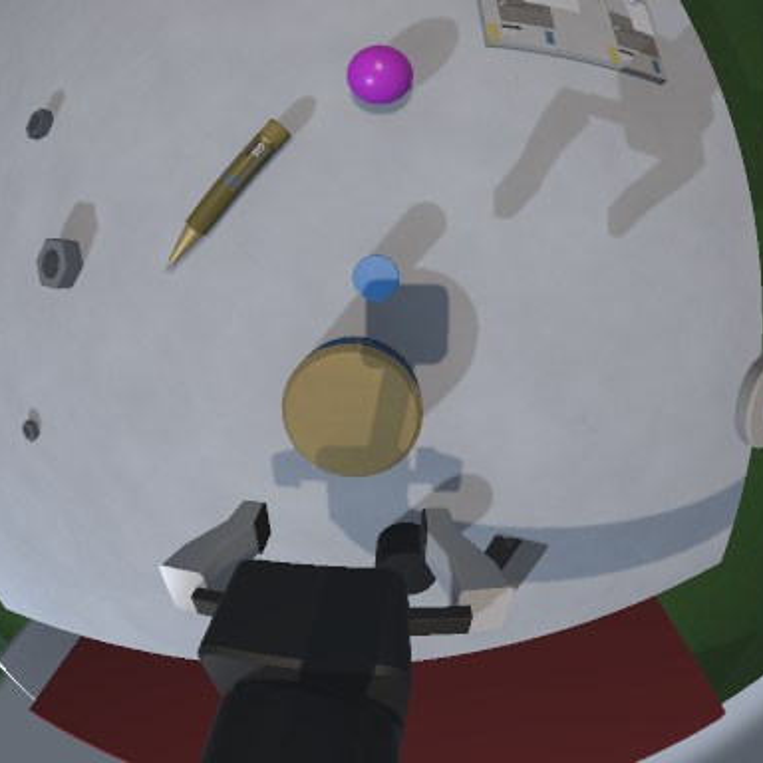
- Gripper vs the nut seen at (68, 263) in the camera picture: move up or move down to point straight at it?
- up
- Estimate depth: the marker. (in m) A rough figure will do.
- about 0.20 m
- Which way and how far, horizontally and vertically, to line the fingers up with the nut seen at (42, 128) (m)? A rough figure will do.
- 0.28 m left; 0.26 m up
- left or right of the jaws: the nut seen at (68, 263)
- left
- Does the extended centerline of the gripper come within 0.01 m of the can seen at (352, 408)?
- no
- offset fingertips→the card, gripper frame, all three axes
(in m) A rough figure will do.
- 0.13 m right; 0.12 m down; 0.10 m forward
